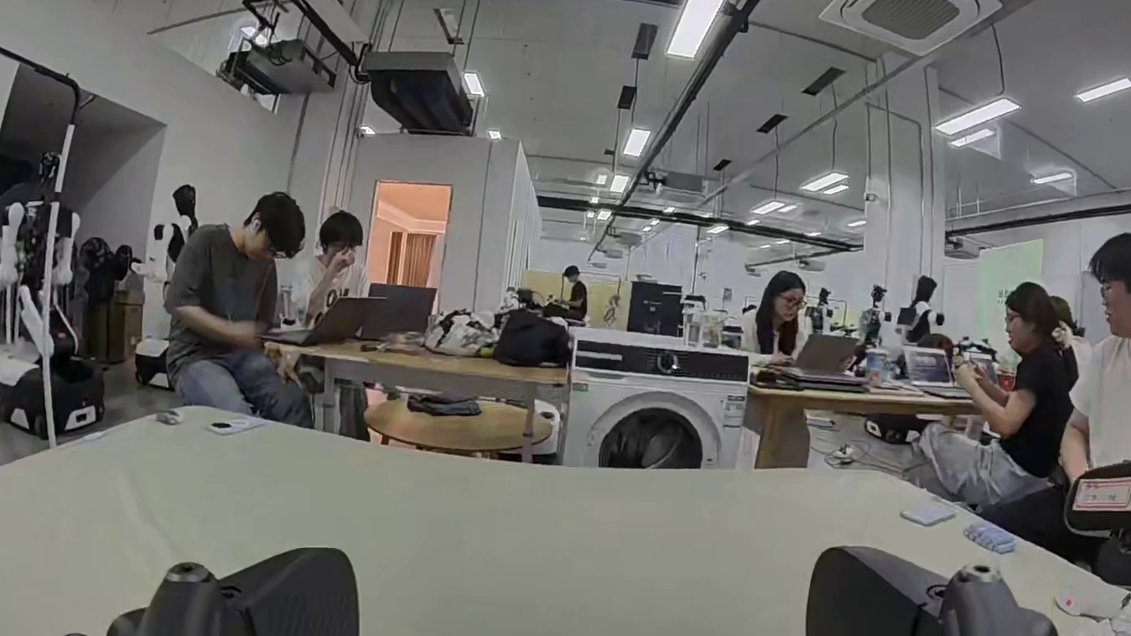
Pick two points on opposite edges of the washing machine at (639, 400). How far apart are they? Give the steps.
Real span ≈ 57.3 cm
Edge pixels: (570, 396), (744, 408)
Span in the image = √((744 − 570)² + (408 − 396)²) = 174 px
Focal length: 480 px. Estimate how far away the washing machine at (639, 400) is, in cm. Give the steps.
Depth = focal length × real span / span in the image = 480 × 57.3 / 174 = 158.1 cm
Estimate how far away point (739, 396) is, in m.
1.491
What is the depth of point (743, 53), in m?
6.359
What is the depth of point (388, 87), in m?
4.807
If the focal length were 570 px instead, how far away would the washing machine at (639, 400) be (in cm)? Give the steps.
Depth = focal length × real span / span in the image = 570 × 57.3 / 174 = 187.7 cm
